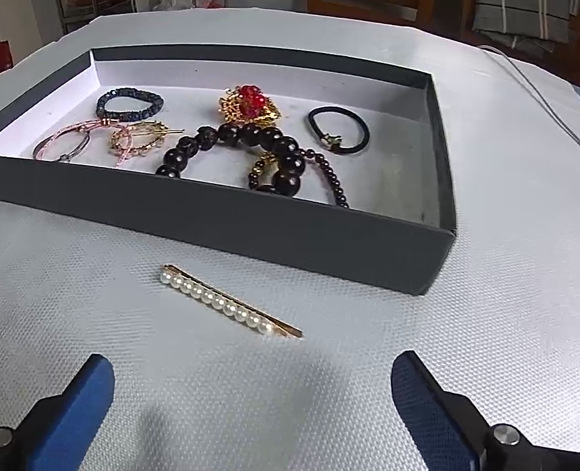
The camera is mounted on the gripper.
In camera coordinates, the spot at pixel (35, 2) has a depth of 1.632 meters.
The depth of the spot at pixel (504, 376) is 0.134 meters.
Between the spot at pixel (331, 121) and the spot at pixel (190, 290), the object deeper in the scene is the spot at pixel (331, 121).
